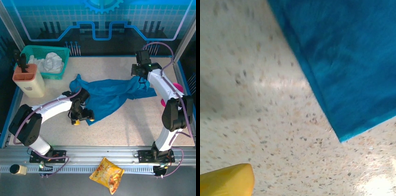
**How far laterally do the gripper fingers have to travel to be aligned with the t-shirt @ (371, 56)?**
About 0.025 meters to the right, I think.

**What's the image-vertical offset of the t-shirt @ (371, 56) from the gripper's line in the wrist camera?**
0.051 meters up relative to the gripper axis.

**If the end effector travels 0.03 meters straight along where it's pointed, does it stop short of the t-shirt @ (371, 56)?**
yes

